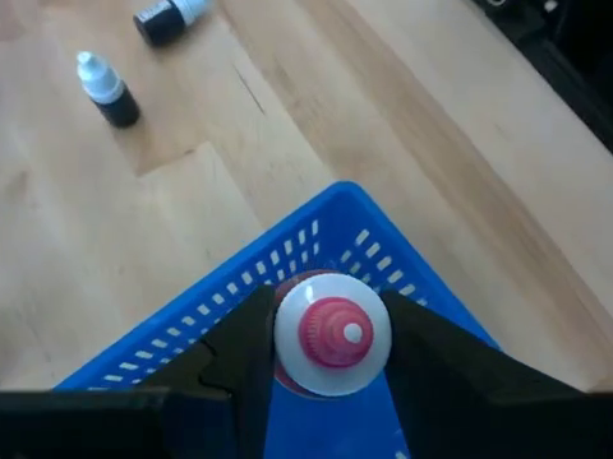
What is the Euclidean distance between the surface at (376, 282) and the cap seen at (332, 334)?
I'd say 0.102 metres.
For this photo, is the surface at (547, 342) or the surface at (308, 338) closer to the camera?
That would be the surface at (308, 338).
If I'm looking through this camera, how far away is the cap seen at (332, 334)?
Looks like 0.086 metres.
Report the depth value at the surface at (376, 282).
It's roughly 0.185 metres from the lens.
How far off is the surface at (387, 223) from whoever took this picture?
Approximately 0.160 metres.
